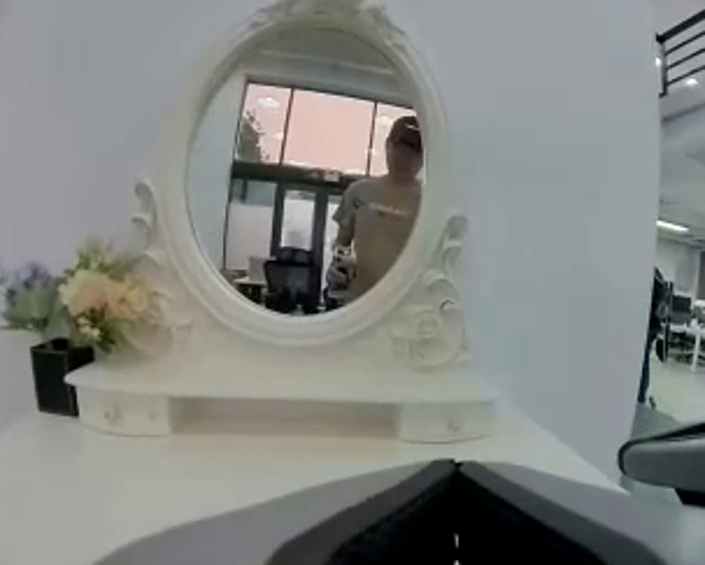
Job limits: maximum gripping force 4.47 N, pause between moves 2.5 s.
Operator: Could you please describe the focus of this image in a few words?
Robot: Somewhat soft and blurry
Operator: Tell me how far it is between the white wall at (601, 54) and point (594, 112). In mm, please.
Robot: 200 mm.
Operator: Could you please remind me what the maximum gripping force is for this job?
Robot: The maximum gripping force is 4.47 N.
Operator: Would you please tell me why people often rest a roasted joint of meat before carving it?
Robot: Resting helps the meat hold on to its juices, so less is lost when it is carved.
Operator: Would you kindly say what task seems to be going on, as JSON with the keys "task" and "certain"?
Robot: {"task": "unclear; the gripper is facing a white dressing table with a mirror", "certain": false}
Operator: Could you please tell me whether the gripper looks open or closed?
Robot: It appears closed
